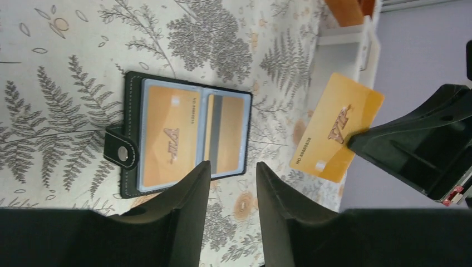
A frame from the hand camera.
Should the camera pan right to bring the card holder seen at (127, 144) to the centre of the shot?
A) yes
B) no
B
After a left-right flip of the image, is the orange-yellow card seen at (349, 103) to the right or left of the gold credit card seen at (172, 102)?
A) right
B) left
B
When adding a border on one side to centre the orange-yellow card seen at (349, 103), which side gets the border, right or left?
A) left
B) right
B
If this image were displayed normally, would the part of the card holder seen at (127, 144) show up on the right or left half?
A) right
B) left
B
